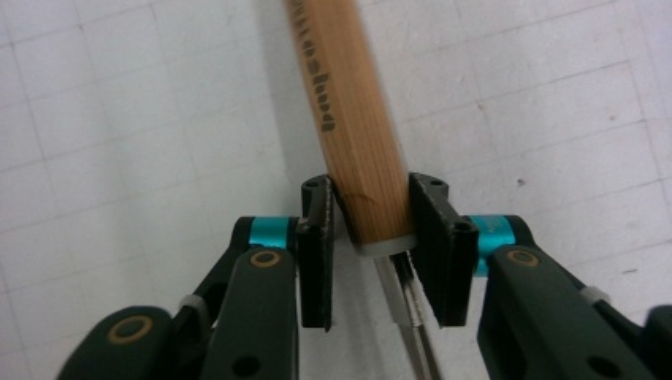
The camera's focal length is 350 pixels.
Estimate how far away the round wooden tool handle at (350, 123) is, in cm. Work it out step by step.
True size ≈ 1.7 cm
Endpoints: (319, 133), (386, 112)
Size in pixels = sqrt((386 - 319)^2 + (133 - 112)^2) = 70 px
Depth = focal length * true size / size in pixels = 350 * 1.7 / 70 = 8.5 cm
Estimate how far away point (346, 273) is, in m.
0.108
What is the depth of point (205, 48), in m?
0.108
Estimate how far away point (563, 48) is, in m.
0.105
